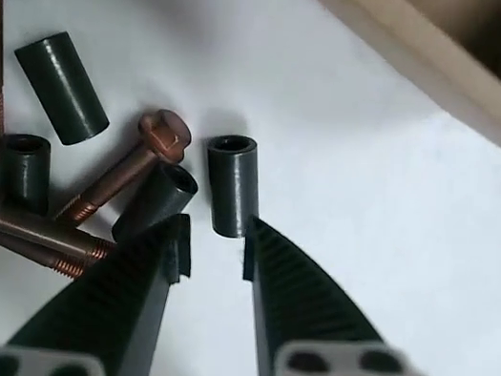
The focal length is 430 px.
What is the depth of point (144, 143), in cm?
14.3
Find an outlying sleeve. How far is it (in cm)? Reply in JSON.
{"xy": [233, 185], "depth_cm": 14.4}
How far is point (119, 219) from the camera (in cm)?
15.8
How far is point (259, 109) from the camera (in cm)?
14.5
